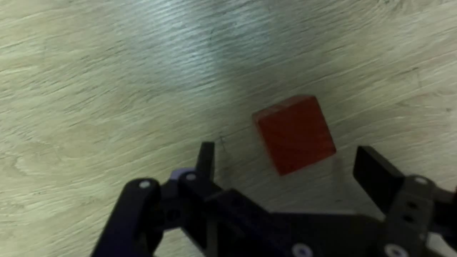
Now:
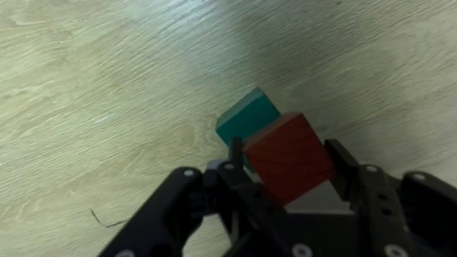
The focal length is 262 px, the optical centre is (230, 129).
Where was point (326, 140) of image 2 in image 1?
on the gripper
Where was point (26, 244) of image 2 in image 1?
out of view
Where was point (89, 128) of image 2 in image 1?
out of view
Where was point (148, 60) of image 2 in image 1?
hidden
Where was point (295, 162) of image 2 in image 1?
moved
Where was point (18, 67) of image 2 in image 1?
out of view
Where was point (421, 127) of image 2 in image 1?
out of view
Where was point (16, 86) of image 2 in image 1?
out of view
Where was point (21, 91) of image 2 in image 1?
out of view
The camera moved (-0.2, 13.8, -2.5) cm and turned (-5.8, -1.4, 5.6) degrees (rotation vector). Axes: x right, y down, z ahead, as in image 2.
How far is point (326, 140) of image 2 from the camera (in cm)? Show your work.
In image 1: it moves with the camera, so can't triangulate
Depth ≈ 16.8 cm
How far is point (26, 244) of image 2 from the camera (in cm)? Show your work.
In image 1: out of view, so can't triangulate
Depth ≈ 29.9 cm
